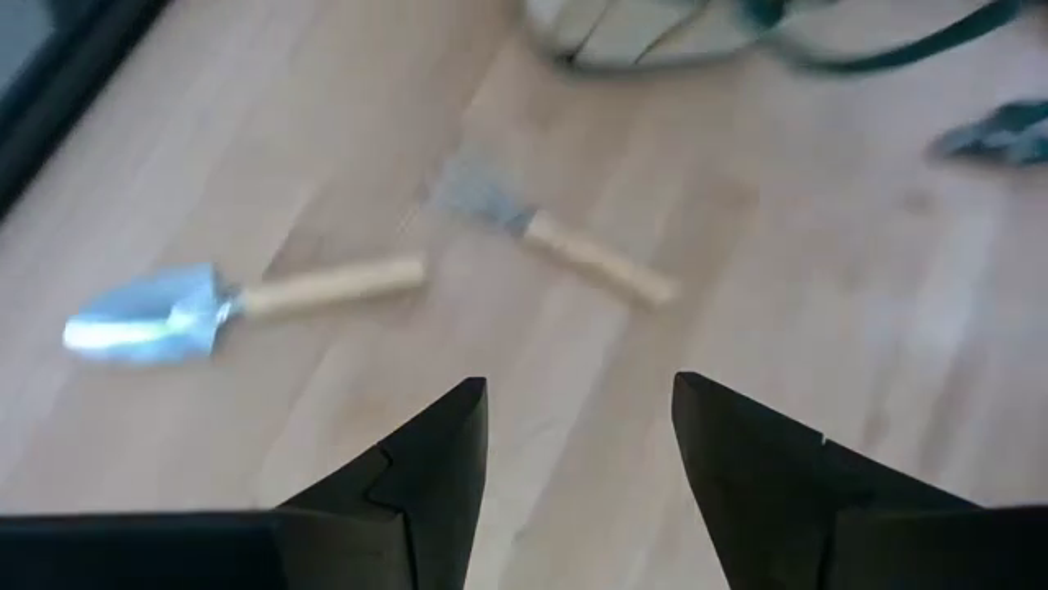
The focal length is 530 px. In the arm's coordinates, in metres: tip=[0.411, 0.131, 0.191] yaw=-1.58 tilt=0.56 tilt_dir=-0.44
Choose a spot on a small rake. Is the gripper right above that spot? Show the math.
Small rake: pixel (549, 246)
Spot straight below the gripper: (462, 388)
Offset right in the picture ≈ 0.049 m
Offset up in the picture ≈ 0.081 m
Picture right, in the arm's axes = (cos(yaw), sin(yaw)) = (cos(-1.58), sin(-1.58)) = (-0.009, -1.000)
Picture up, in the arm's axes = (-sin(yaw), cos(yaw)) = (1.000, -0.009)
Move = offset right × picture right + offset up × picture up = 0.049 × (-0.009, -1.000) + 0.081 × (1.000, -0.009) = (0.081, -0.050) m
Goal = tip + move = (0.411, 0.131) + (0.081, -0.050) = (0.492, 0.081) m
Distance to move = √(0.081² + (-0.050)²) = 0.095 m
Lined up (within 0.02 m)? 0.095 ≥ 0.02, so no
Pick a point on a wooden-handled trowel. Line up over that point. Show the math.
Wooden-handled trowel: pixel (246, 302)
Spot straight below the gripper: (462, 388)
Offset right in the picture ≈ -0.111 m
Offset up in the picture ≈ 0.044 m
Picture right, in the arm's axes = (cos(yaw), sin(yaw)) = (cos(-1.58), sin(-1.58)) = (-0.009, -1.000)
Picture up, in the arm's axes = (-sin(yaw), cos(yaw)) = (1.000, -0.009)
Move = offset right × picture right + offset up × picture up = -0.111 × (-0.009, -1.000) + 0.044 × (1.000, -0.009) = (0.045, 0.111) m
Goal = tip + move = (0.411, 0.131) + (0.045, 0.111) = (0.456, 0.242) m
Distance to move = √(0.045² + 0.111²) = 0.120 m
Lined up before moving (within 0.02 m)? 0.120 ≥ 0.02, so no
